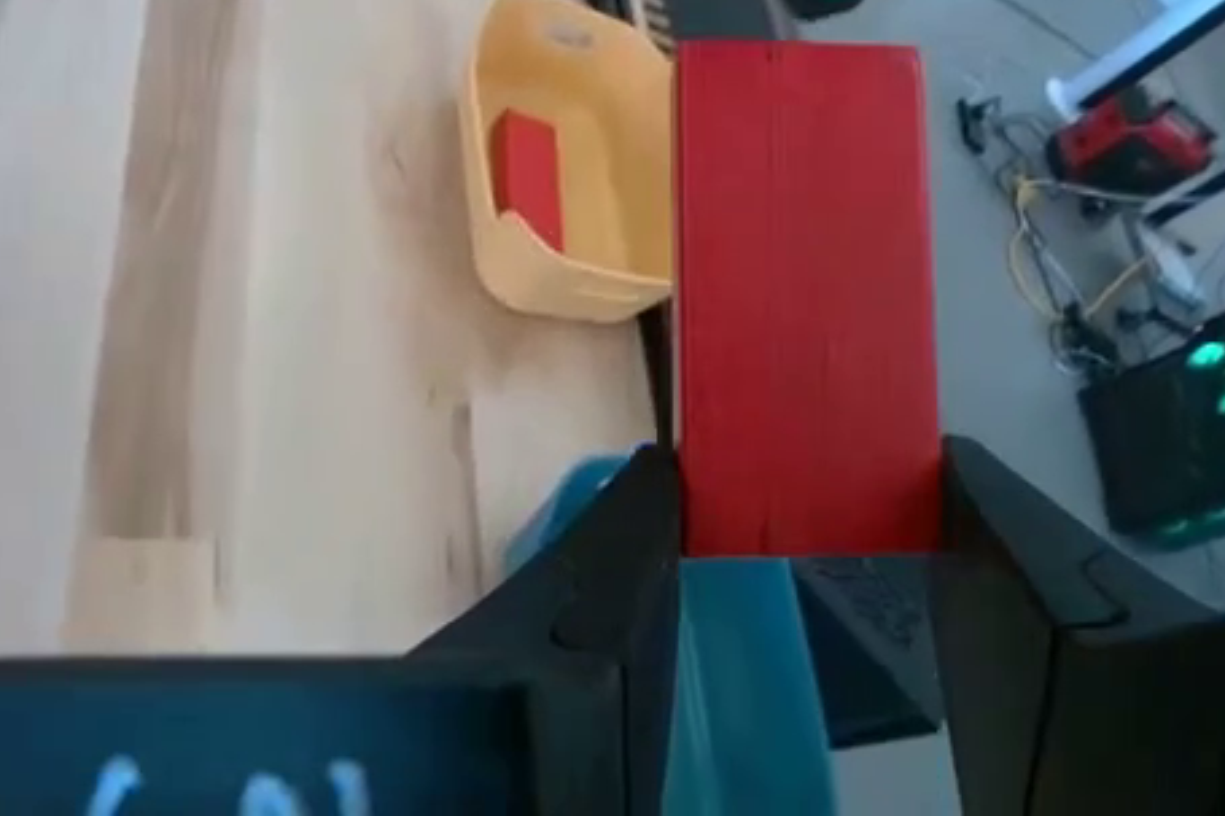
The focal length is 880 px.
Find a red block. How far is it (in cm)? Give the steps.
Pixel: (803, 289)
Endpoints: (799, 41), (811, 556)
Span in pixels = √((811 - 799)² + (556 - 41)²) = 515 px
Physical span ≈ 6.2 cm
Depth = focal length · physical span / span in pixels = 880 · 6.2 / 515 = 10.6 cm
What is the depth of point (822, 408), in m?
0.103
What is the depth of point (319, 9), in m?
0.413
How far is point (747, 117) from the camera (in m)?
0.107
